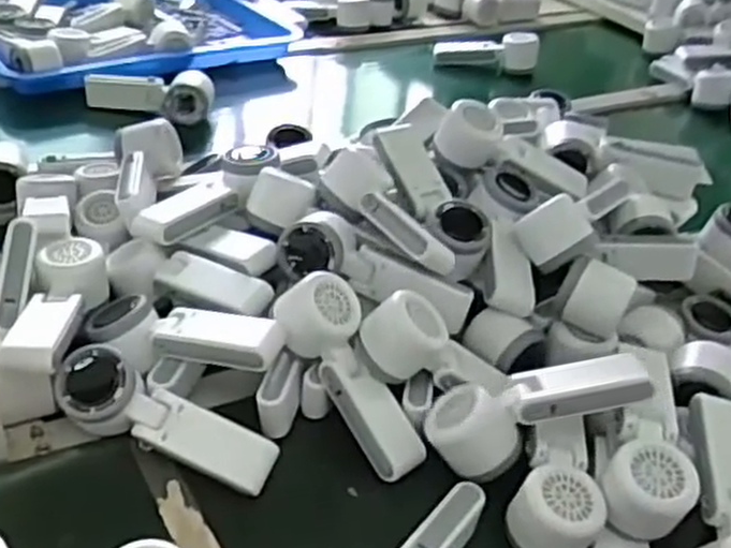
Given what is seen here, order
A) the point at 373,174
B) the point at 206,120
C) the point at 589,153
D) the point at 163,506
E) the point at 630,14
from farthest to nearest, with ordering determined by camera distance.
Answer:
1. the point at 630,14
2. the point at 206,120
3. the point at 589,153
4. the point at 373,174
5. the point at 163,506

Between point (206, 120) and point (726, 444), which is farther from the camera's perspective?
point (206, 120)

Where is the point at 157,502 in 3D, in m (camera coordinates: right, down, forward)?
(-0.149, 0.163, 0.586)

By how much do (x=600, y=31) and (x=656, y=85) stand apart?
1.140ft

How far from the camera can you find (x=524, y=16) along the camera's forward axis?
60.86 inches

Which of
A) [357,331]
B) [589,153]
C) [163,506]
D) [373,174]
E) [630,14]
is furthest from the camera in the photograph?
[630,14]

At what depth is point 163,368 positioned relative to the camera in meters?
0.65

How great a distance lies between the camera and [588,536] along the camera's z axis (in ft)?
1.88

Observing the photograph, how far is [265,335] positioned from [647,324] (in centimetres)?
35.5

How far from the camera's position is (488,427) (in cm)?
61.8

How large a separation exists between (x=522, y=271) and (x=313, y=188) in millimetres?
204

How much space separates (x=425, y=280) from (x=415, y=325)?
0.244 ft

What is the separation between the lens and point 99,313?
673mm

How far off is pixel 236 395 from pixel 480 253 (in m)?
0.26

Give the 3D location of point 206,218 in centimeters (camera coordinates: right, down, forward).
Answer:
(-14.8, -5.2, 76.6)

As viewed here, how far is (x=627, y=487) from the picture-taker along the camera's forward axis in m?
0.58

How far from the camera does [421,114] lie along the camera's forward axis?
2.987 ft

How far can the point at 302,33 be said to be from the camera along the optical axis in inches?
52.16

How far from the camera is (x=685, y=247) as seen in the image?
809 millimetres

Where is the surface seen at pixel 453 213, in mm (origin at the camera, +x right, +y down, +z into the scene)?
(77, -53, 742)

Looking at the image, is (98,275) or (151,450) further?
(98,275)

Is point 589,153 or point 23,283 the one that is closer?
point 23,283

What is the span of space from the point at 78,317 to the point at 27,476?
0.447 feet
